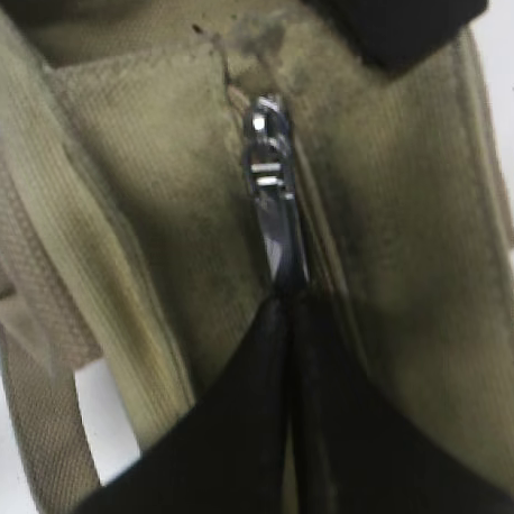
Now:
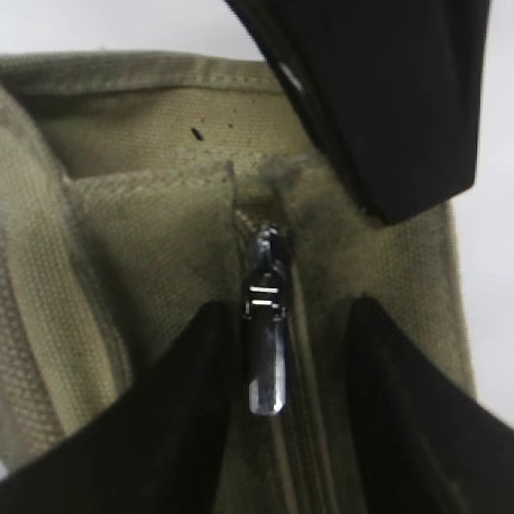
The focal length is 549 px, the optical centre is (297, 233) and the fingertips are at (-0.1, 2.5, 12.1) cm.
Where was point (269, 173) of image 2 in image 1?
[245, 34]
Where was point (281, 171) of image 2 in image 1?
[257, 30]
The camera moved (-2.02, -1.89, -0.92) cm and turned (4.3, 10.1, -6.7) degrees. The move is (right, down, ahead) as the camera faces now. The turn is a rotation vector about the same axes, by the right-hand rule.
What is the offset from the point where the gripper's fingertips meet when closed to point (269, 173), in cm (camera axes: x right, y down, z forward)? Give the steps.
Match in image 1: (245, 34)
Lens distortion: small
Without the rotation = (245, 34) rotated by (-4.3, -10.1, 6.7) degrees = (169, 64)
Shift in y = 64 − 173 = -109 px
Pixels from centre = 64 − 233 = -169 px
Depth = (focal length × move down − pixels from centre × move ahead) ÷ shift = (549 × (-1.89) − (-169) × (-0.92)) ÷ (-109) = (-1037.61 − 155.48) ÷ (-109) = -1193.09 ÷ (-109) = 10.9 cm
Right of the camera = (x − centre x) × depth ÷ focal length = (269 − 297) × 10.9 ÷ 549 = -0.6 cm
Down from the camera = (y − centre y) × depth ÷ focal length = (173 − 233) × 10.9 ÷ 549 = -1.2 cm
Offset = (right, down, depth) − fingertips = (-0.6, -1.2, 10.9) − (-0.1, 2.5, 12.1) = (-0.5, -3.7, -1.2) cm
Between the fingers? no
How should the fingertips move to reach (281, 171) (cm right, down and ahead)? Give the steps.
Match in image 1: (257, 30)
Lens distortion: small
Without the rotation = (257, 30) rotated by (-4.3, -10.1, 6.7) degrees = (182, 62)
Shift in y = 62 − 171 = -109 px
Pixels from centre = 62 − 233 = -171 px
Depth = (focal length × move down − pixels from centre × move ahead) ÷ shift = (549 × (-1.89) − (-171) × (-0.92)) ÷ (-109) = (-1037.61 − 157.32) ÷ (-109) = -1194.93 ÷ (-109) = 11.0 cm
Right of the camera = (x − centre x) × depth ÷ focal length = (281 − 297) × 11.0 ÷ 549 = -0.3 cm
Down from the camera = (y − centre y) × depth ÷ focal length = (171 − 233) × 11.0 ÷ 549 = -1.2 cm
Offset = (right, down, depth) − fingertips = (-0.3, -1.2, 11.0) − (-0.1, 2.5, 12.1) = (-0.2, -3.7, -1.1) cm
Between the fingers? no
